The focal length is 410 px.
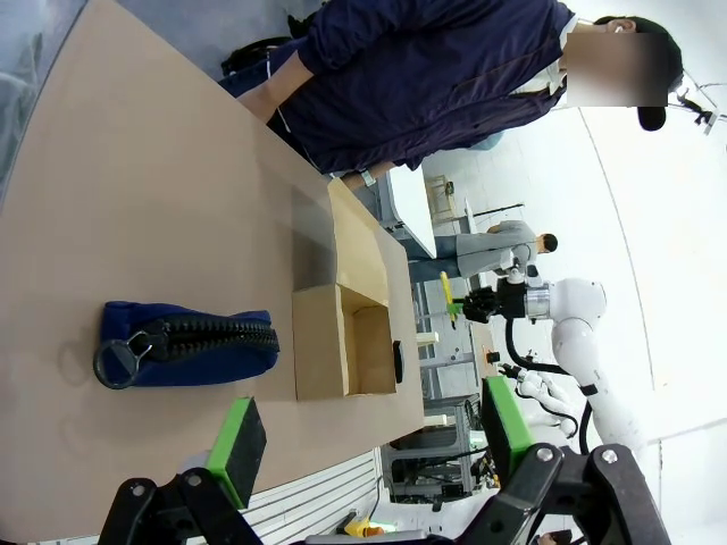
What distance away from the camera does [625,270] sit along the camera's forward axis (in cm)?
376.4

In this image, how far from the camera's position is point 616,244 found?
387.2 cm

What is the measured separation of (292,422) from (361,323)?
318 millimetres

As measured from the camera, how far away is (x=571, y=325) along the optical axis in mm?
816

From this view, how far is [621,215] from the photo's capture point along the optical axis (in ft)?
12.78

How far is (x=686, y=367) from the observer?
318.9 centimetres

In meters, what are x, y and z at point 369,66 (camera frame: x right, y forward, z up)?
(0.009, 0.713, 0.404)

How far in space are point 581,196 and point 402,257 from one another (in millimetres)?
3768

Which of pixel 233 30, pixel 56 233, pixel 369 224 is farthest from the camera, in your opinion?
pixel 233 30

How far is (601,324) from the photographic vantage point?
12.409 feet

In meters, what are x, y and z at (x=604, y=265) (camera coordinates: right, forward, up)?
(2.568, 3.896, 0.144)

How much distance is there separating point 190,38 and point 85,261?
1604 millimetres

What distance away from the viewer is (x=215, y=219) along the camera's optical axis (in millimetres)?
531

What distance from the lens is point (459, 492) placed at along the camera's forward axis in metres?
2.54

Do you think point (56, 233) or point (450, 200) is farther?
point (450, 200)

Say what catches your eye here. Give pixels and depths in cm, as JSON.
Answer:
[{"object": "pouch", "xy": [187, 343], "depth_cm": 33.8}]

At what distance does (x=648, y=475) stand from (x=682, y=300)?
1.82m

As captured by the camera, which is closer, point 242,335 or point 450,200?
point 242,335
